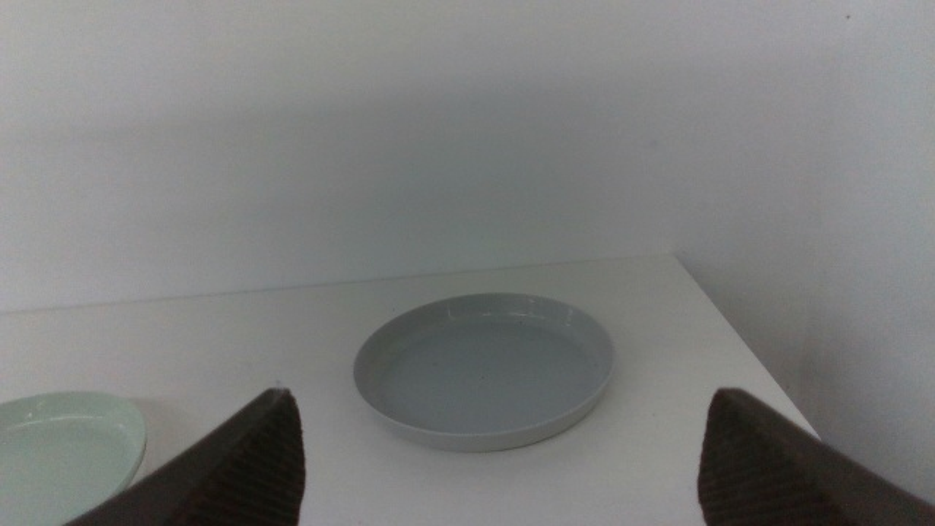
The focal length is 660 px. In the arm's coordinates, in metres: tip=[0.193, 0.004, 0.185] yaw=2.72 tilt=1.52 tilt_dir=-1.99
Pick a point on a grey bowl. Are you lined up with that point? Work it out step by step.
Grey bowl: at (485, 370)
Spot straight below the gripper: below the picture
Error right in the picture ≈ -0.002 m
Error up in the picture ≈ 0.319 m
Picture right, in the arm's axes = (cos(yaw), sin(yaw)) = (cos(2.72), sin(2.72)) = (-0.912, 0.409)
Picture up, in the arm's axes = (-sin(yaw), cos(yaw)) = (-0.409, -0.912)
Move = error right × picture right + error up × picture up = -0.002 × (-0.912, 0.409) + 0.319 × (-0.409, -0.912) = (-0.129, -0.292) m
Goal = tip + move = (0.193, 0.004) + (-0.129, -0.292) = (0.064, -0.288) m
Length of the move = √((-0.129)² + (-0.292)²) = 0.319 m
Lined up (within 0.02 m)? 0.319 ≥ 0.02, so no
